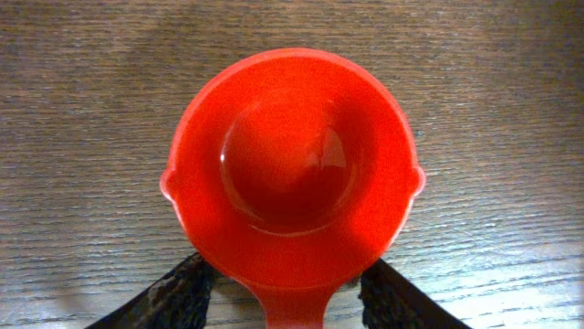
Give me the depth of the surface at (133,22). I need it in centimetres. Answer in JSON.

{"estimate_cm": 9.8}

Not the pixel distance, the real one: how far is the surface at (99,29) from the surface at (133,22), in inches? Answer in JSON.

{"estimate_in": 0.4}

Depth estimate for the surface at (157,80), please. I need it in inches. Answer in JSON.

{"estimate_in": 3.9}

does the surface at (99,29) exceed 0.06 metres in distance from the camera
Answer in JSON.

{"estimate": true}

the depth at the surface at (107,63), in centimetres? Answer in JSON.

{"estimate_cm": 9.7}

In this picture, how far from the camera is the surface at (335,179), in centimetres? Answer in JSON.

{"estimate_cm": 9.3}

